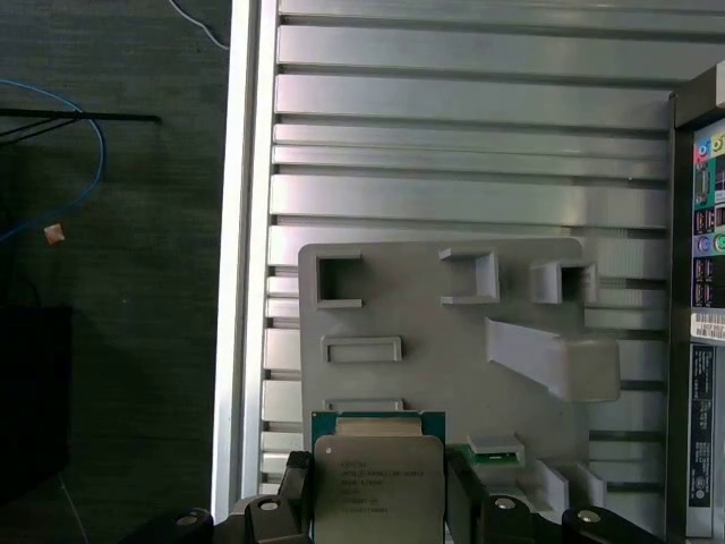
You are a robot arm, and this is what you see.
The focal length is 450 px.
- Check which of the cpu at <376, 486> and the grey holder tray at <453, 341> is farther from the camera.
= grey holder tray
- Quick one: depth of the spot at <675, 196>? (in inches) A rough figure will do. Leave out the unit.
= 13
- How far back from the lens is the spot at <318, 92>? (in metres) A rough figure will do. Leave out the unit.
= 0.35
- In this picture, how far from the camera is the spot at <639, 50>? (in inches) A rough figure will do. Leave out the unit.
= 14
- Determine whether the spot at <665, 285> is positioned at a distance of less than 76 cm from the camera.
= Yep.
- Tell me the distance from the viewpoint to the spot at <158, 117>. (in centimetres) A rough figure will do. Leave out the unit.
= 120
